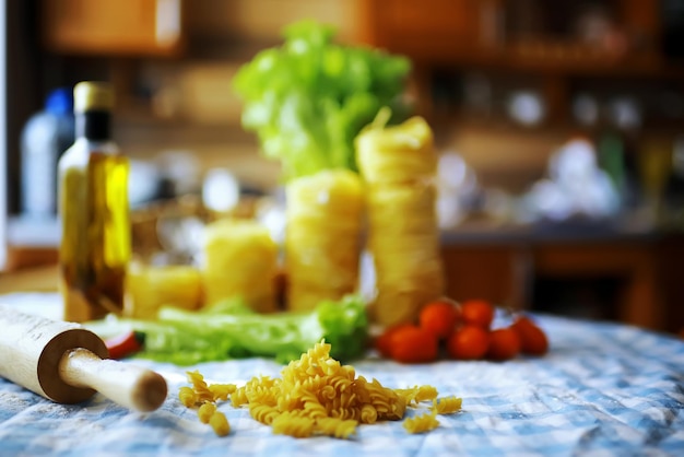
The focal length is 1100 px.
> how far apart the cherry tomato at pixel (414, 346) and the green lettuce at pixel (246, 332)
16.7 centimetres
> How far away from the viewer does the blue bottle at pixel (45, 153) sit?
208.2 centimetres
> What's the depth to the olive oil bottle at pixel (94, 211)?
117.9 centimetres
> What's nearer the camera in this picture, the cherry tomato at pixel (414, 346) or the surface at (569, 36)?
The cherry tomato at pixel (414, 346)
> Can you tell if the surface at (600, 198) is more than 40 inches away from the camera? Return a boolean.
True
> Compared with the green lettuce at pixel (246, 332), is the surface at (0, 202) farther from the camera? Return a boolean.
True
